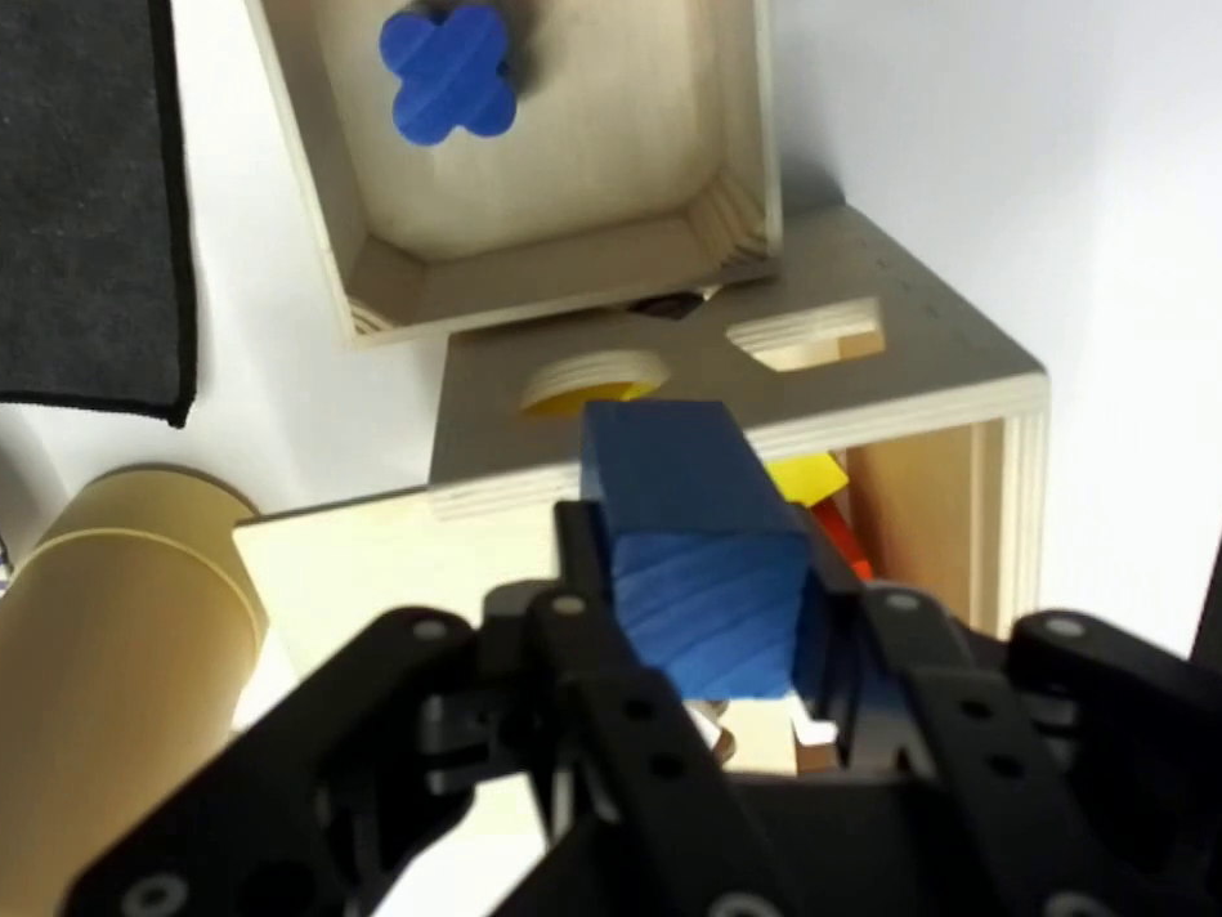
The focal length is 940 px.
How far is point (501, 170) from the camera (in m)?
0.320
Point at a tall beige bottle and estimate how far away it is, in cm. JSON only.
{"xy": [44, 685], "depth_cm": 27.6}
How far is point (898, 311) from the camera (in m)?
0.243
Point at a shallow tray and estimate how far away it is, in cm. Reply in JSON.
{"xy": [560, 278], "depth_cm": 29.5}
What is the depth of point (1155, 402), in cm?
36.3
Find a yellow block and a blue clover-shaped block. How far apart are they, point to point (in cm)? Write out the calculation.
Yellow block: pixel (808, 478), depth ≈ 32.7 cm
Blue clover-shaped block: pixel (448, 74), depth ≈ 26.4 cm
Gap across the image ≈ 16.6 cm
Depth gap = 32.7 − 26.4 = 6.3 cm
Total distance = √(gap across the image² + depth gap²) = √(16.6² + 6.3²) = 17.8 cm
